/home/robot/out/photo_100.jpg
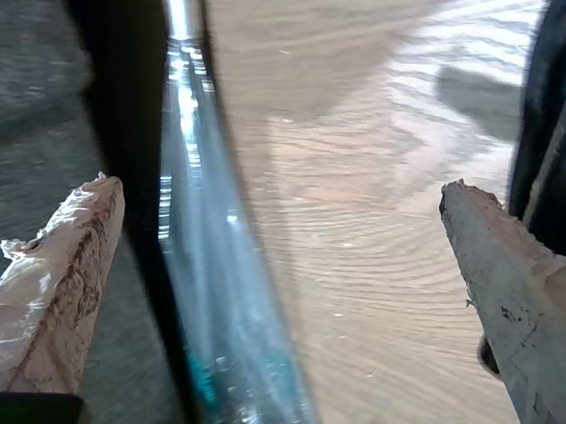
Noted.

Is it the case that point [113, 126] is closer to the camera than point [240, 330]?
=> yes
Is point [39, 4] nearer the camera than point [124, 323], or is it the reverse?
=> point [39, 4]
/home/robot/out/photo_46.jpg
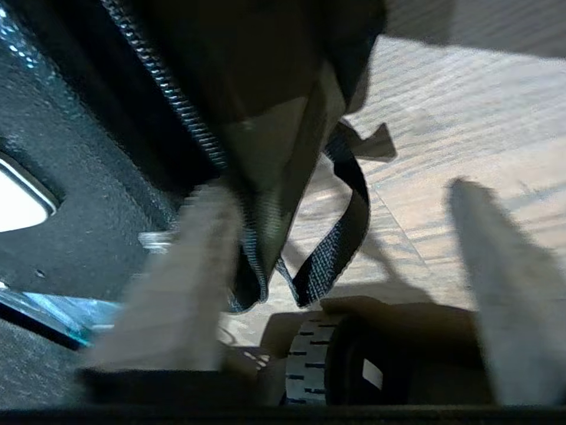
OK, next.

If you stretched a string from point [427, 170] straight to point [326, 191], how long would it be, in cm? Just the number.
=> 8.9
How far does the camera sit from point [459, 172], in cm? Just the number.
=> 26.2
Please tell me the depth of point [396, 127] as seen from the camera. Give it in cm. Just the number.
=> 24.9
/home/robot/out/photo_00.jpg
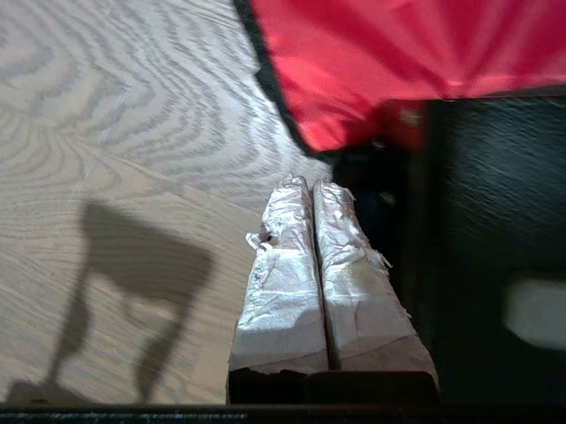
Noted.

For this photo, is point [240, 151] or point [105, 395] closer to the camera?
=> point [240, 151]
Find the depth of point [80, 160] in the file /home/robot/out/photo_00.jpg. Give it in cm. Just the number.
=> 35.3
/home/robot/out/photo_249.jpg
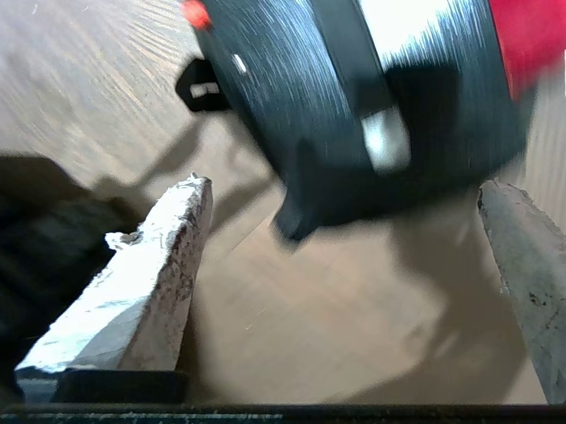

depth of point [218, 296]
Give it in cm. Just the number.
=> 55.3
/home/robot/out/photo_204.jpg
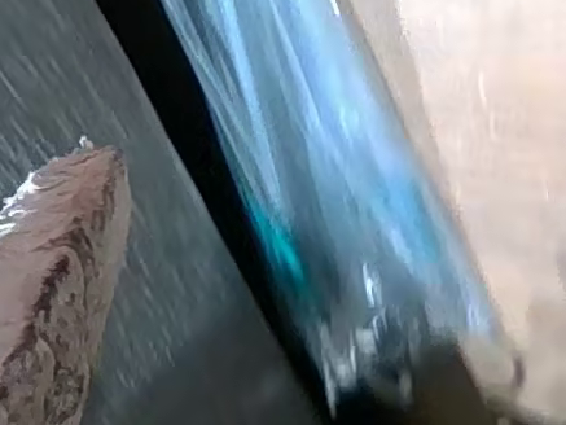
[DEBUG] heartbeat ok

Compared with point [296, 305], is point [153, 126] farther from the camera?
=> no
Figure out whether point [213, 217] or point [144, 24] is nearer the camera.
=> point [144, 24]
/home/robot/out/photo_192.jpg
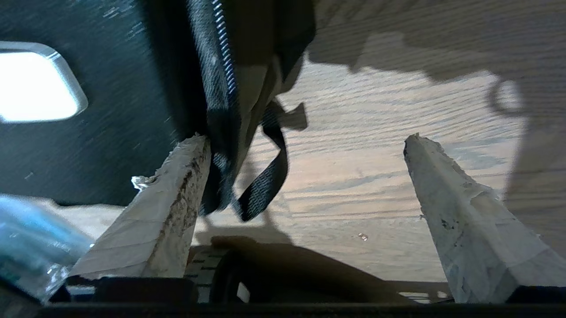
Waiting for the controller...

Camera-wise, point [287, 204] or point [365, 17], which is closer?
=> point [365, 17]
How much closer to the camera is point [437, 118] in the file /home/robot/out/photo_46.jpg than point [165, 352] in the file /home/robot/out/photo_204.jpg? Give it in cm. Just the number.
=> 35.1
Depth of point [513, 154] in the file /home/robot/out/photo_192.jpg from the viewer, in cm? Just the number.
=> 26.8
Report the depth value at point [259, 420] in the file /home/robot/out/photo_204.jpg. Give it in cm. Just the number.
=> 67.1
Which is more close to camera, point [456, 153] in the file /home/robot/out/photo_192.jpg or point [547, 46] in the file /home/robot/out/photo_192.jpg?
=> point [547, 46] in the file /home/robot/out/photo_192.jpg
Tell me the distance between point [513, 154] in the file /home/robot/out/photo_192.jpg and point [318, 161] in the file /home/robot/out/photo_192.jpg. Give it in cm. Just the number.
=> 19.0
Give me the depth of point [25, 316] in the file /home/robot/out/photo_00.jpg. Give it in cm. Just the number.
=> 41.5
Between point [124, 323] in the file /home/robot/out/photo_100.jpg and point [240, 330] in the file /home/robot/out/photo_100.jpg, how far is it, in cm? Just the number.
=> 13.1
